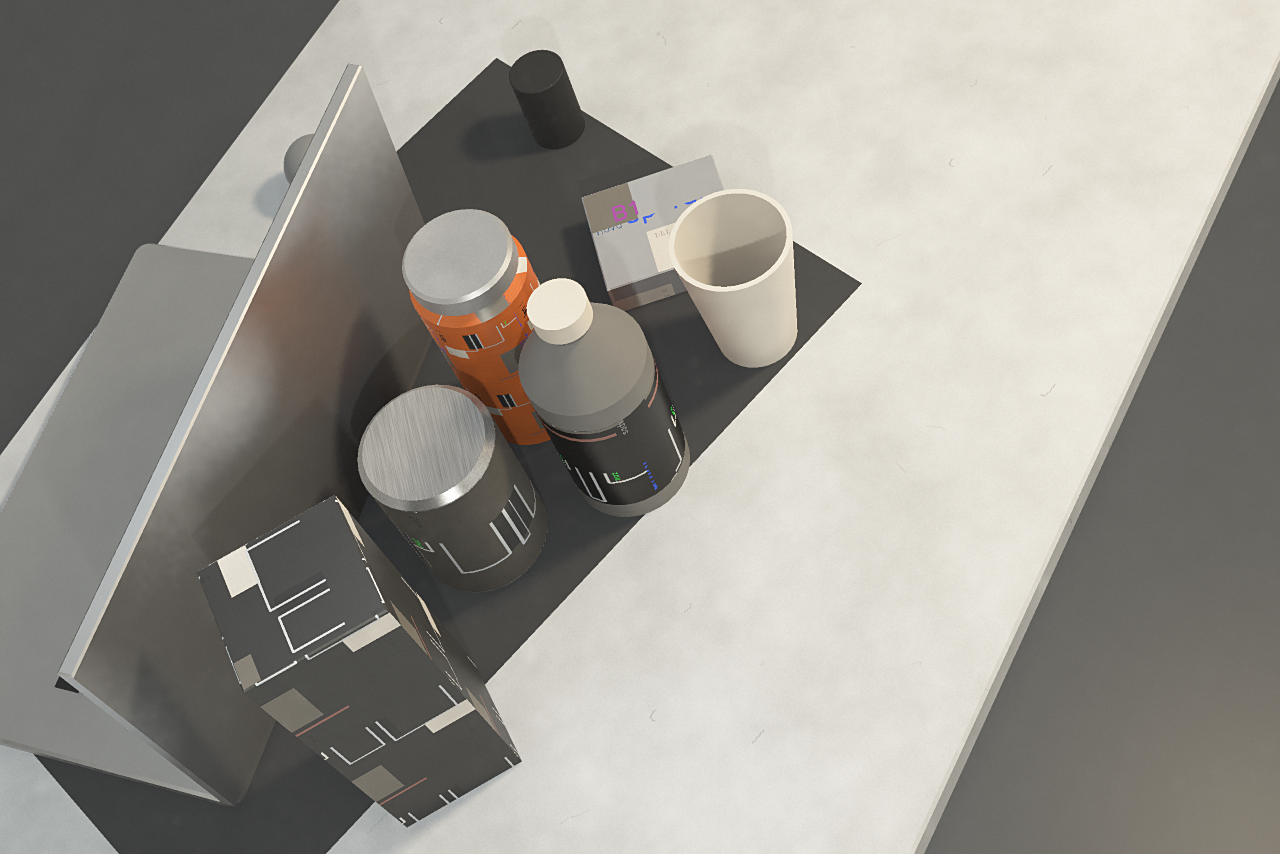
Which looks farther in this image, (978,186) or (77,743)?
(978,186)

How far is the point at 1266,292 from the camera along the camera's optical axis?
5.239ft

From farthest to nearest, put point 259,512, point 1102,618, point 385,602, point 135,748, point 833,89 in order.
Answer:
point 1102,618
point 833,89
point 135,748
point 259,512
point 385,602

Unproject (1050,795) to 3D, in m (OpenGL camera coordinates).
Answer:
(0.355, -0.319, -1.404)

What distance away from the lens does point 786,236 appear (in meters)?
0.875

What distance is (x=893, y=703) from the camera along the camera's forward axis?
32.43 inches

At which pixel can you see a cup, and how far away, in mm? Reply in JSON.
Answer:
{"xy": [734, 256], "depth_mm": 926}

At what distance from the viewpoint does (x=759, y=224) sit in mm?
901

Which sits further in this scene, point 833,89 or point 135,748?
point 833,89

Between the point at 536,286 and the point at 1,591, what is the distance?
0.382 m

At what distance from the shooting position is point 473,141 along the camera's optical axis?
1.074 meters

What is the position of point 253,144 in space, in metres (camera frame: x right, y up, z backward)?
(-0.266, 0.194, -1.117)

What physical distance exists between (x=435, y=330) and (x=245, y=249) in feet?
0.918

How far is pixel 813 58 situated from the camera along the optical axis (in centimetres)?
104.5

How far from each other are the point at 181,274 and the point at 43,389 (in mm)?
915

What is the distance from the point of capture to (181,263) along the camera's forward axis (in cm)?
106.1

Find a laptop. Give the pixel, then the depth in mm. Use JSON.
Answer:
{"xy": [215, 471], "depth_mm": 766}

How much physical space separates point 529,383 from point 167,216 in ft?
4.214

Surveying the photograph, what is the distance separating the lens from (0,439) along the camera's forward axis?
1.857m
